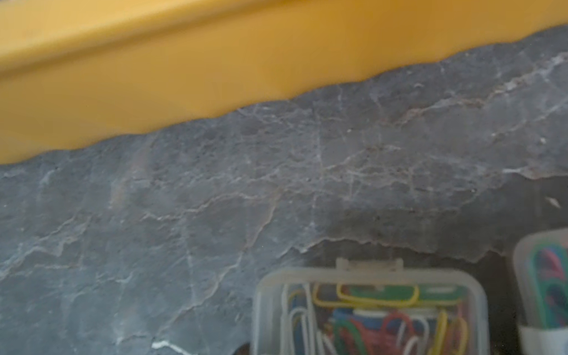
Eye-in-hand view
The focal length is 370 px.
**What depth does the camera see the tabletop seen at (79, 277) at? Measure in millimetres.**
140 mm.

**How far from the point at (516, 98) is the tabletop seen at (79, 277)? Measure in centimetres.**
14.7 cm.

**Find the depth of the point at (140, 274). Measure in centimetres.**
13.2 cm.

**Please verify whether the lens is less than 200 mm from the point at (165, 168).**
Yes.

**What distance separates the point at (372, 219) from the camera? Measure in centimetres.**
10.9 cm.

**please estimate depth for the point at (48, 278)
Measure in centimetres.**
14.4 cm.

